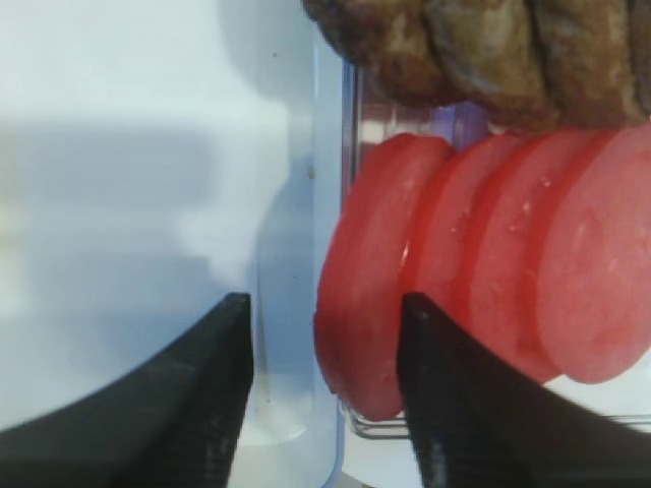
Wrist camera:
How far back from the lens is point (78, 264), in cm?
About 17.5 centimetres.
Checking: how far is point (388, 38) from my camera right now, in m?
Point (388, 38) sits about 0.097 metres away.
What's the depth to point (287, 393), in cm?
It's 19.6 centimetres away.
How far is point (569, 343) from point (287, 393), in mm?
Looks like 105 millimetres.
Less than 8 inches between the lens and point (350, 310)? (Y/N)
Y.
